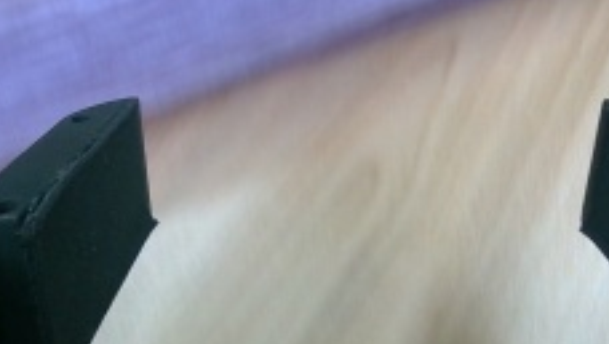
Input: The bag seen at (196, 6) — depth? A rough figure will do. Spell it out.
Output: seven inches
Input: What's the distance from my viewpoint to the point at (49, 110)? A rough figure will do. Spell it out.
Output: seven inches
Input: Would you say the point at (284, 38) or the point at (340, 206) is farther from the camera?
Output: the point at (284, 38)
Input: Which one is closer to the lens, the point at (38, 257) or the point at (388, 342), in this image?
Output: the point at (38, 257)
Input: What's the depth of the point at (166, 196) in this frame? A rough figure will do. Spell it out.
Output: six inches
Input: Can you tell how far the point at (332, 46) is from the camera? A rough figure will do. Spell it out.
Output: seven inches
